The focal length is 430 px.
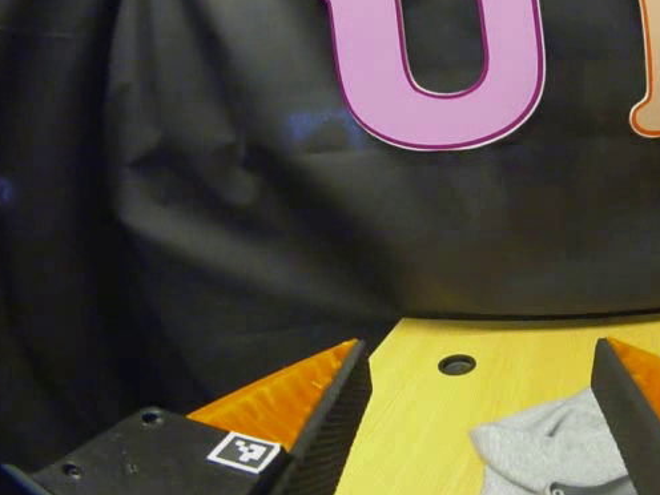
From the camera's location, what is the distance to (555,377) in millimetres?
480

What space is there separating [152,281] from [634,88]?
0.72m

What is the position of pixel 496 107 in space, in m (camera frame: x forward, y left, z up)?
(0.400, -0.173, 0.168)

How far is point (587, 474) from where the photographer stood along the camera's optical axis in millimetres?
302

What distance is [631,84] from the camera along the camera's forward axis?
1.070 feet

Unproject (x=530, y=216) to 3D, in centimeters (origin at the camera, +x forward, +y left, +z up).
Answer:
(45.2, -23.0, 3.7)

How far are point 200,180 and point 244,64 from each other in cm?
18.7

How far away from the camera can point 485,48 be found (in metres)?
0.38

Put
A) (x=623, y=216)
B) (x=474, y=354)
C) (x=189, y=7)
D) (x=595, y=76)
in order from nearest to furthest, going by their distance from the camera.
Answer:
(x=595, y=76) < (x=623, y=216) < (x=189, y=7) < (x=474, y=354)

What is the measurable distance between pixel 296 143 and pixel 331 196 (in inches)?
3.48

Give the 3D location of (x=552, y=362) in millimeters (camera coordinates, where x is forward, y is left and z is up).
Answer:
(510, -284, -193)

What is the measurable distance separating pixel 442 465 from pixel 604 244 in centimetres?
35.3

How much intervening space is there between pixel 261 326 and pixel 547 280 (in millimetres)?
420

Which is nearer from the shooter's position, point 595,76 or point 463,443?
point 595,76

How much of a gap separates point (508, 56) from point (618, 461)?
1.611 ft

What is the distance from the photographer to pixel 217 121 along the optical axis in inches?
21.46

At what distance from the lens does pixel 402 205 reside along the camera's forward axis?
0.51 metres

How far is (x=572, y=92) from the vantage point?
35.8 cm

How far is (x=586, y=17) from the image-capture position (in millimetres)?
316

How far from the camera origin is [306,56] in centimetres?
47.6

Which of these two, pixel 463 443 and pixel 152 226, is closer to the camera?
pixel 463 443

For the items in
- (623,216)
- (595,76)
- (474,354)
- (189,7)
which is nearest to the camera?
(595,76)
